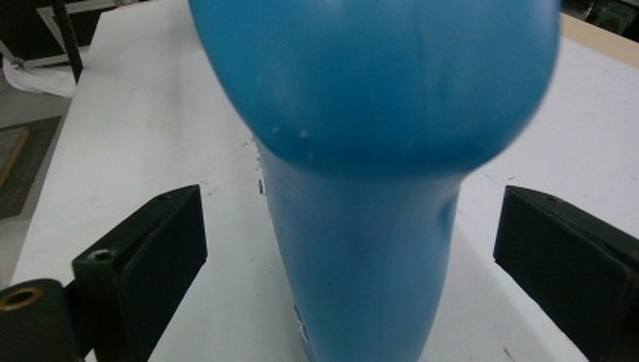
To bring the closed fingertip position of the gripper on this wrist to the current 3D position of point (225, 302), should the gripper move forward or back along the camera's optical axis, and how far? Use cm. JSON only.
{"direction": "forward", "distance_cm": 6.0}

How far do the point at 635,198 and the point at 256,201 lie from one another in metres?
0.23

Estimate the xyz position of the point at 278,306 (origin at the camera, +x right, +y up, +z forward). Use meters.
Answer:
(-0.021, -0.065, 0.169)

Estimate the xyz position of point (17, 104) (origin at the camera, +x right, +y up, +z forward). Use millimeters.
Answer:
(-1478, 371, 1595)

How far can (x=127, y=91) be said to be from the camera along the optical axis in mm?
334

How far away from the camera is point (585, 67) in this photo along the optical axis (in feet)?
0.97

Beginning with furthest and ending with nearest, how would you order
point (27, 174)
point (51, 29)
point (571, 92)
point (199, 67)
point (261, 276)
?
1. point (51, 29)
2. point (27, 174)
3. point (199, 67)
4. point (571, 92)
5. point (261, 276)

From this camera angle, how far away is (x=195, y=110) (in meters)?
0.30

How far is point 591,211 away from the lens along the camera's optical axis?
0.19 meters

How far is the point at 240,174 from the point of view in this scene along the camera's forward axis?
0.24m

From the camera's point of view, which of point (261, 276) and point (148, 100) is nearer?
point (261, 276)

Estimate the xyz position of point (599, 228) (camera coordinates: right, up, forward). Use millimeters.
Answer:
(61, -10, 71)

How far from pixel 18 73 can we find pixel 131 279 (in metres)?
2.17

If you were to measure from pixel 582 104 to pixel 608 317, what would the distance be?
0.871ft

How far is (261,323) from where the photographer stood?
163mm

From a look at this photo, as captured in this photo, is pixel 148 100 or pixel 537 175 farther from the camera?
pixel 148 100

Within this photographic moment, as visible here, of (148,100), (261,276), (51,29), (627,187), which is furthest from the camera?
(51,29)

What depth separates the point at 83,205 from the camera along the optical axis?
0.751 ft

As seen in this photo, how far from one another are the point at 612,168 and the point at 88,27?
78.97 inches

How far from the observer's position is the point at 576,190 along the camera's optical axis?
20.4 cm

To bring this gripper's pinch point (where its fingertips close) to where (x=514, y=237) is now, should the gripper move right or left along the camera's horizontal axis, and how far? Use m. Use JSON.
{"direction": "right", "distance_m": 0.045}

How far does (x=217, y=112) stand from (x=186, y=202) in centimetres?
22.6

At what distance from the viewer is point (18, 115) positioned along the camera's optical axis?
1.53 meters

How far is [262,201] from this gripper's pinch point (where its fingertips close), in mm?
115

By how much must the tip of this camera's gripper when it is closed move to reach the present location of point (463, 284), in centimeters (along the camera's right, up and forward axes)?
(6.6, -4.7, 5.7)

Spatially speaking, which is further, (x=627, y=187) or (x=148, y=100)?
(x=148, y=100)

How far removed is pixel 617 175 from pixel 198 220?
25.5 cm
